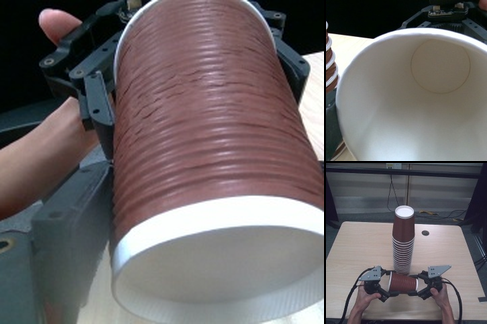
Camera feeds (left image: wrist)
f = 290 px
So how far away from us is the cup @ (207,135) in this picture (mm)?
82 millimeters.

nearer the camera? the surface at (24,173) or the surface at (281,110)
The surface at (281,110).

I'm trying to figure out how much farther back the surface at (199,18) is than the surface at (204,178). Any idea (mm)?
32 millimeters.

